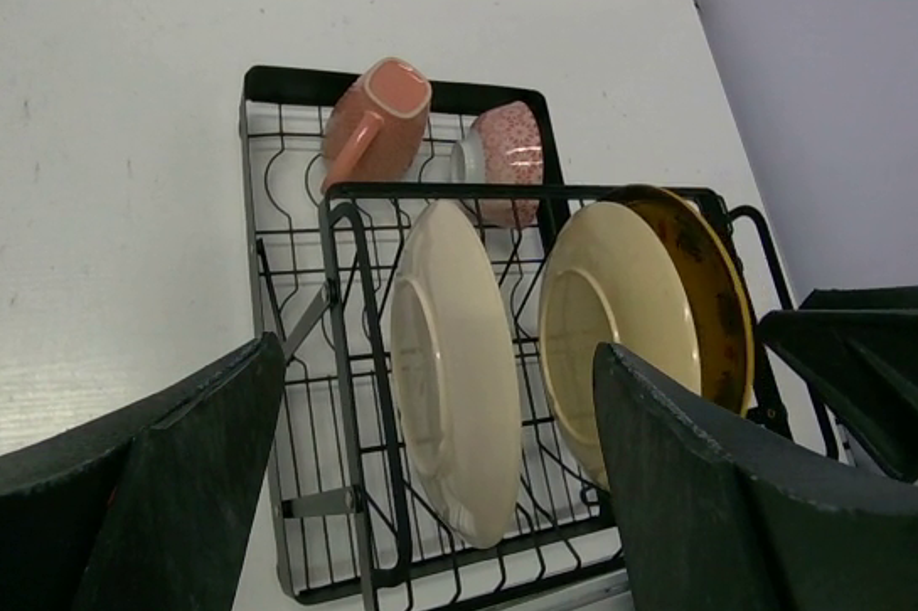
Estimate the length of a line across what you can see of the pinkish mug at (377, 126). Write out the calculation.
Real span ≈ 8.0 cm
Endpoints: (328, 119), (421, 134)
Span in pixels = √((421 - 328)² + (134 - 119)²) = 94 px
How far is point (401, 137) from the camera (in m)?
0.52
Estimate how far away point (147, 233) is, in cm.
52.1
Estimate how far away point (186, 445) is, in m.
0.10
